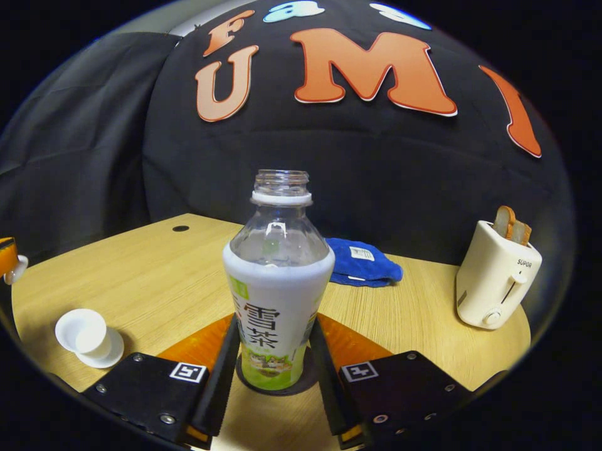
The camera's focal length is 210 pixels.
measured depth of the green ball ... Not in view
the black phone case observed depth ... Not visible
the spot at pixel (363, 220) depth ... 38.5 cm
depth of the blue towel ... 32.0 cm
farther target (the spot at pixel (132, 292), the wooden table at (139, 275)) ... The wooden table at (139, 275)
